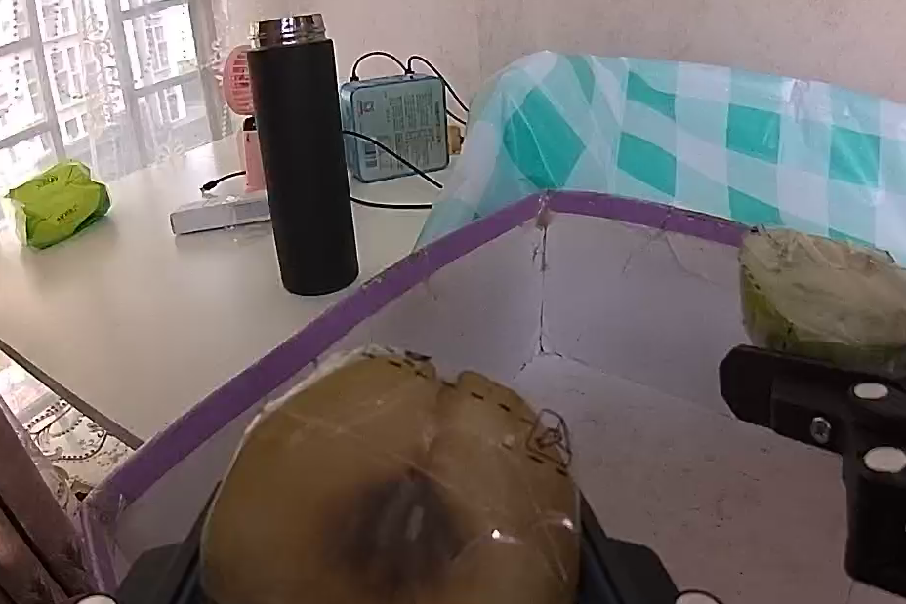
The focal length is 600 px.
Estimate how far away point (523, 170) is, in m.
0.378
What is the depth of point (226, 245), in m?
0.603
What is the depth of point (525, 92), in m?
0.365
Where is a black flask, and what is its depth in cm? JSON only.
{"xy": [301, 152], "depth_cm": 43.0}
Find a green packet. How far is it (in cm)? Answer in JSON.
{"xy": [57, 201], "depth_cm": 68.8}
